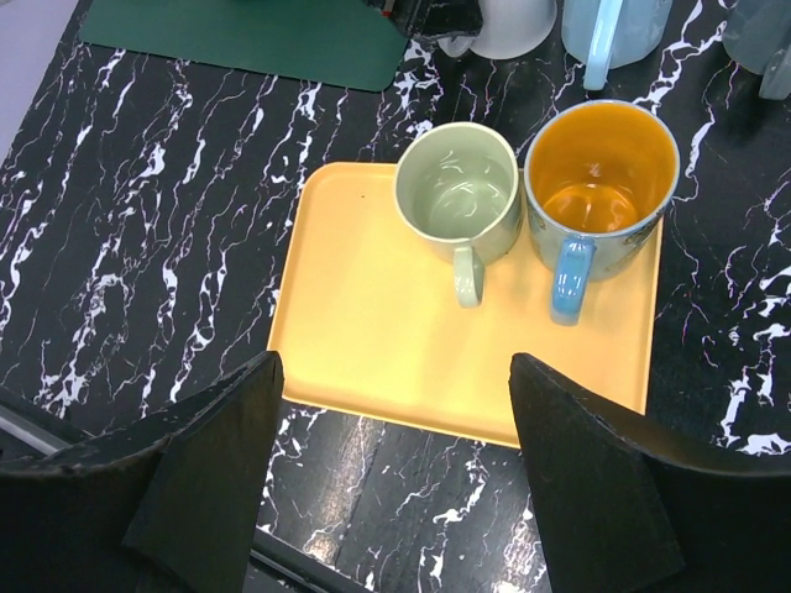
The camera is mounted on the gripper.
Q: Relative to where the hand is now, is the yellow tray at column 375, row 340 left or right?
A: left
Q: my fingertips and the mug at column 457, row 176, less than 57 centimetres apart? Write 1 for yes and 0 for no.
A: 1
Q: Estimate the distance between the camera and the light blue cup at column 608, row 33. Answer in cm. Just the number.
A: 34.5
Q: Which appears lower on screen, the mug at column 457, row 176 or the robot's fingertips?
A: the robot's fingertips
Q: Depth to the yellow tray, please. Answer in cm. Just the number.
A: 41.3
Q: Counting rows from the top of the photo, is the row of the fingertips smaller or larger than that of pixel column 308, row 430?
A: smaller
